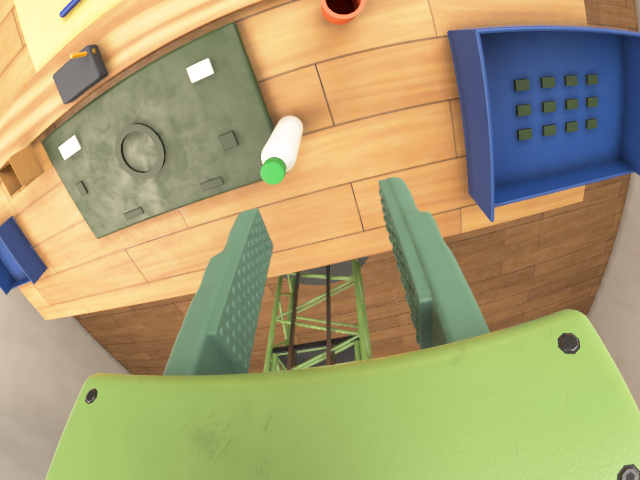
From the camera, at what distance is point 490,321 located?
1.992 meters

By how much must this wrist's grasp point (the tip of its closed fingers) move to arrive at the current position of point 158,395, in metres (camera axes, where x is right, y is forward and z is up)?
(-0.032, -0.096, -0.046)

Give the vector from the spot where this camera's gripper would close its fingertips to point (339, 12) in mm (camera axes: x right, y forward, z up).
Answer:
(31, 276, 360)

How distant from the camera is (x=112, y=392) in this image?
0.051 meters

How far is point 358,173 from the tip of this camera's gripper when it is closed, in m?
0.472

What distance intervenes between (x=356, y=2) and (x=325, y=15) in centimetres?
5.2

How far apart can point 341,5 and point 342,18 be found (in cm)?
11.2

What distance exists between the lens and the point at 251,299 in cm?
10.8

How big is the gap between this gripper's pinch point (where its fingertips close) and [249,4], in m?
0.458

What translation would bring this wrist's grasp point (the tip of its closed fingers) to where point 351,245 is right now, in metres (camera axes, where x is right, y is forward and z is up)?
(0.069, 0.552, -0.029)

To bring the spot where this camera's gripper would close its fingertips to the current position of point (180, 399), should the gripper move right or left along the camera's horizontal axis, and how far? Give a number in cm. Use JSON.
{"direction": "left", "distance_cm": 2.7}

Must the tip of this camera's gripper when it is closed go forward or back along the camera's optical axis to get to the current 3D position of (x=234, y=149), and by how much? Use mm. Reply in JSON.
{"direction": "forward", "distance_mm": 402}

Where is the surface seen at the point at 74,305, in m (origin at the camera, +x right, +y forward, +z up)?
(-0.885, 0.867, -0.236)

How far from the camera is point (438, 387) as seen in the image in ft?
0.130

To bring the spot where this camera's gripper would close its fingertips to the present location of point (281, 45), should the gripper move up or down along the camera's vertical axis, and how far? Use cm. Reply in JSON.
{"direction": "up", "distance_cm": 31.4}

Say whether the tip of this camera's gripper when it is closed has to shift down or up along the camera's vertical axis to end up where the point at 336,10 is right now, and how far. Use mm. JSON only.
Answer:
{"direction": "up", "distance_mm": 363}

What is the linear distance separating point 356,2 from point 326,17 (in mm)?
54

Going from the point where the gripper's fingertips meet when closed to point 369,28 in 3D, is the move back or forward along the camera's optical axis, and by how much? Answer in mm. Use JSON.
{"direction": "forward", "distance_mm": 293}

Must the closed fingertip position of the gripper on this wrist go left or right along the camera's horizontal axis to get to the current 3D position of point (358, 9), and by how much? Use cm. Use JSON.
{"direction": "right", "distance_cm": 5.0}

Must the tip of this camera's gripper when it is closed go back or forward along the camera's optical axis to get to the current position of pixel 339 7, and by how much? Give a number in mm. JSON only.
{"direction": "forward", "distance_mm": 271}
